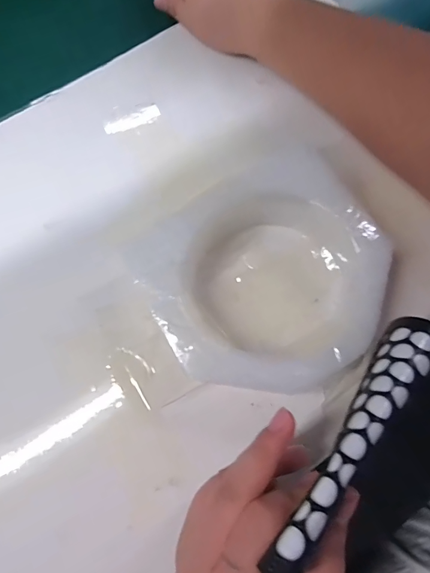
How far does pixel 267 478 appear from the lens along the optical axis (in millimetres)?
165

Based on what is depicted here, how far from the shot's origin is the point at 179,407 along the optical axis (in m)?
0.241

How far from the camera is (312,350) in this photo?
22.2cm

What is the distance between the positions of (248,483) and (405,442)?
0.143 metres

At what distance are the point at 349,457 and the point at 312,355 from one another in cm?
7.1

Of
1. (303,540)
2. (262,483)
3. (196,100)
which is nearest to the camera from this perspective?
(303,540)

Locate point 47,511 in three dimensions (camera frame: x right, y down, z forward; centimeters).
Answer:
(-10.3, 13.8, 23.6)

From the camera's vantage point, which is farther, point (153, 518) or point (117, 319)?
point (117, 319)

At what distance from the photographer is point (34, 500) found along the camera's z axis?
238 millimetres

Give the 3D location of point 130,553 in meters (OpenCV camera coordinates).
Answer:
(-0.049, 0.155, 0.223)

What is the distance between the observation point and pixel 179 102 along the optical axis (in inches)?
12.50

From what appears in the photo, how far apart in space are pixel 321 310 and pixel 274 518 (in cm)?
13.7

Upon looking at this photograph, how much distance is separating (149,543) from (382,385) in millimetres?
162

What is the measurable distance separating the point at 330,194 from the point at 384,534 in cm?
22.0

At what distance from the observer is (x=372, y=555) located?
0.243 m

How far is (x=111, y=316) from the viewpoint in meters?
0.271

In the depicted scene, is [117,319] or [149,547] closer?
[149,547]

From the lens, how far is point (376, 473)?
259mm

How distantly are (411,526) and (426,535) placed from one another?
1.4cm

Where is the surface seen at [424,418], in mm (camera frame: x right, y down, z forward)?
(134, 85, 246)

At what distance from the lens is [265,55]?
0.299 m

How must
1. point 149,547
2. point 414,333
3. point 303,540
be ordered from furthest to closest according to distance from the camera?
1. point 149,547
2. point 414,333
3. point 303,540

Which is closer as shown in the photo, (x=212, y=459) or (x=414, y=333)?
(x=414, y=333)
